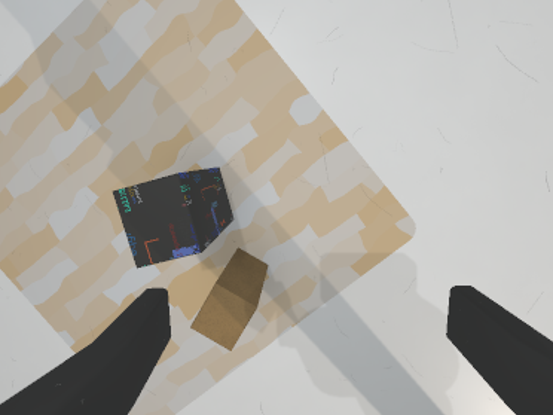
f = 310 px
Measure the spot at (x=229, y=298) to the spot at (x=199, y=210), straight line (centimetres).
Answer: ~6.6 centimeters.
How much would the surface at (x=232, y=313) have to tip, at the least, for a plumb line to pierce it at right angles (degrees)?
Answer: ~0°.
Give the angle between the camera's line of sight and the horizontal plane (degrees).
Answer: ~80°.
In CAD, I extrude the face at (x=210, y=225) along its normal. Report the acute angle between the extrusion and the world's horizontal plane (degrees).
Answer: ~0°.
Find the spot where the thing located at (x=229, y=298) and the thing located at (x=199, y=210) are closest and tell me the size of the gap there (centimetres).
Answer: ~2.8 centimeters.
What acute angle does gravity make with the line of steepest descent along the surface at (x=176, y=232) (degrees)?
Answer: ~90°.
